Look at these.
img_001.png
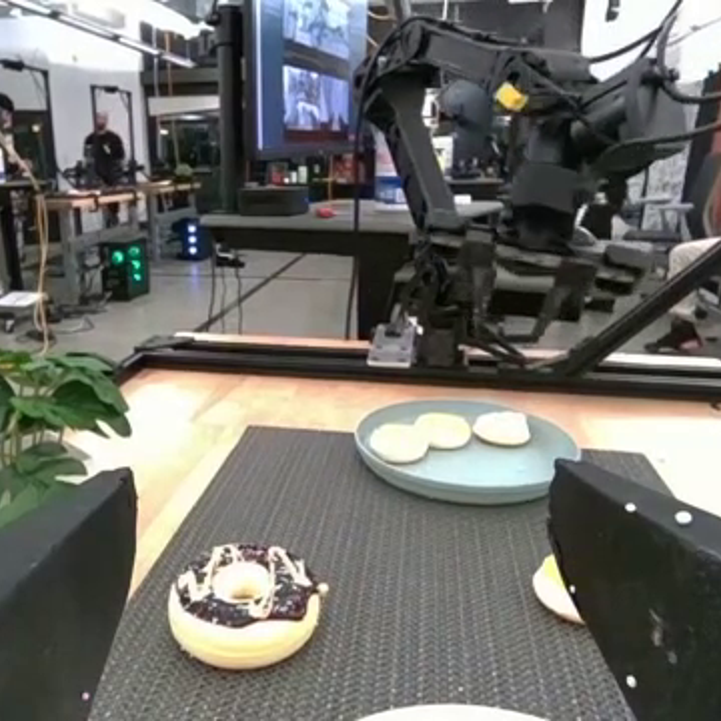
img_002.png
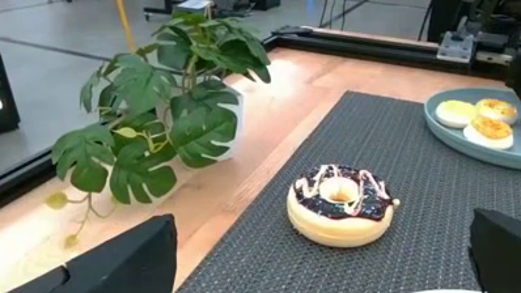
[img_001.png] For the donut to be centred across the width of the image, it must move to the right.
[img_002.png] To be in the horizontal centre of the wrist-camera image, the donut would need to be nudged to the left.
